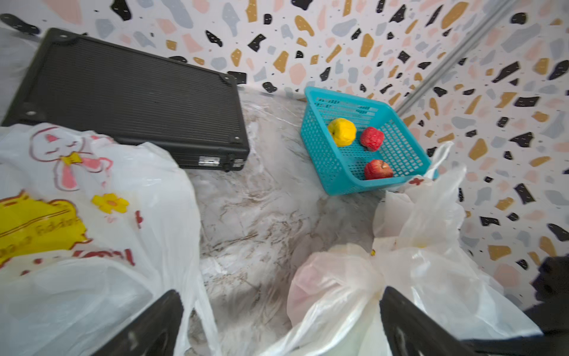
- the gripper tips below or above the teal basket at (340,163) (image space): below
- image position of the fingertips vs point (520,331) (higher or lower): higher
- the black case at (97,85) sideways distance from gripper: 10 in to the left
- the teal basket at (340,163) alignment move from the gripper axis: 4 in to the right, 2 in down
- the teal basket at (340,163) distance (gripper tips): 12 in
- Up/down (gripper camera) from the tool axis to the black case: up
